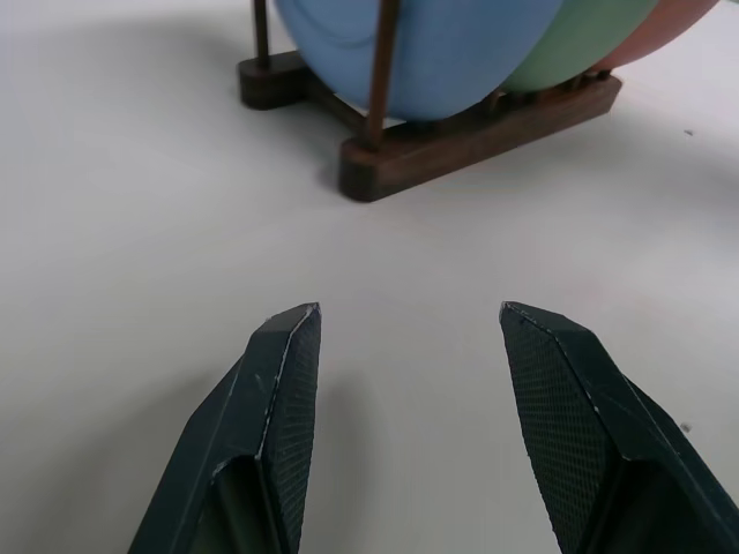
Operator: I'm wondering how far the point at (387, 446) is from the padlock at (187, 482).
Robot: Not in view
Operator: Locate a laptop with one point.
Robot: Not in view
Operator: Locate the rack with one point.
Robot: (462, 134)
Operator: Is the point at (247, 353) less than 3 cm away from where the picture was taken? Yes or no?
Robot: No
